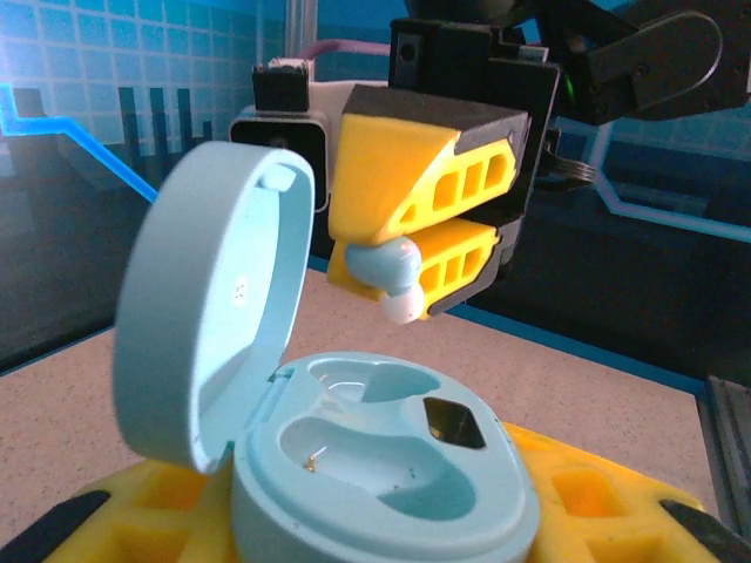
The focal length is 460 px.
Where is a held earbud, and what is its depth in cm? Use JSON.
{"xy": [381, 270], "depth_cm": 11.5}
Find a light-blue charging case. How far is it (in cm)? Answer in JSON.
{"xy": [381, 469], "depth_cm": 6.1}
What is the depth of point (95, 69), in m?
0.519
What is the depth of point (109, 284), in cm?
61.0
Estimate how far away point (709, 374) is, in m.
0.637
